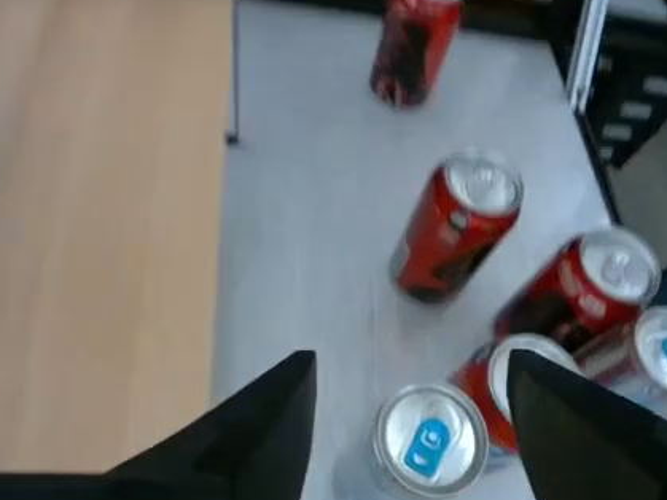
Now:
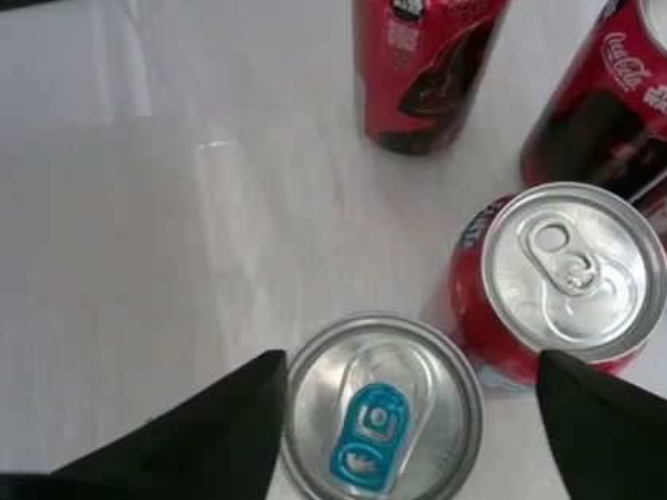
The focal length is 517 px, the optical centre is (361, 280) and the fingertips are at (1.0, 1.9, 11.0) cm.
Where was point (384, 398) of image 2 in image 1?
[437, 427]
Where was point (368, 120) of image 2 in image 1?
[404, 275]
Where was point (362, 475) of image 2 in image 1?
[420, 466]
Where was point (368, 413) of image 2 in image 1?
[428, 433]
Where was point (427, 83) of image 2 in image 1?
[453, 264]
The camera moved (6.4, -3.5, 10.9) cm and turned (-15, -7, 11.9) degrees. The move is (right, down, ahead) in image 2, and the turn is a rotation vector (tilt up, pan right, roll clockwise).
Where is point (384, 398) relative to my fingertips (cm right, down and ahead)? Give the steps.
Same point in image 1: (437, 427)
Lens distortion: small
With the camera's turn undone = (437, 427) rotated by (15, 7, -11.9) degrees = (514, 266)
Disparity in y = 266 - 398 = -132 px
Pixels from centre = 266 - 280 = -14 px
Depth = (focal length * move down - pixels from centre * move ahead) / disparity = (517 * (-3.5) - (-14) * 10.9) / (-132) = (-1809.5 - (-152.6)) / (-132) = -1656.9 / (-132) = 12.6 cm
Right of the camera = (x - centre x) * depth / focal length = (384 - 361) * 12.6 / 517 = 0.6 cm
Down from the camera = (y - centre y) * depth / focal length = (398 - 280) * 12.6 / 517 = 2.9 cm
Offset = (right, down, depth) - fingertips = (0.6, 2.9, 12.6) - (1.0, 1.9, 11.0) = (-0.4, 1.0, 1.6) cm
Is that point where the fingertips would close? maybe
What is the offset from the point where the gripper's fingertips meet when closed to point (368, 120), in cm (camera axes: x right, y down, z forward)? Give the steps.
Same point in image 1: (404, 275)
Lens distortion: small
With the camera's turn undone = (404, 275) rotated by (15, 7, -11.9) degrees = (455, 119)
Disparity in x = 455 - 368 = 87 px
Pixels from centre = 455 - 361 = 94 px
Depth = (focal length * move right - pixels from centre * move ahead) / disparity = (517 * 6.4 - 94 * 10.9) / 87 = (3308.8 - 1024.6) / 87 = 2284.2 / 87 = 26.3 cm
Right of the camera = (x - centre x) * depth / focal length = (368 - 361) * 26.3 / 517 = 0.4 cm
Down from the camera = (y - centre y) * depth / focal length = (120 - 280) * 26.3 / 517 = -8.1 cm
Offset = (right, down, depth) - fingertips = (0.4, -8.1, 26.3) - (1.0, 1.9, 11.0) = (-0.6, -10.0, 15.3) cm
Is that point where the fingertips would close? no
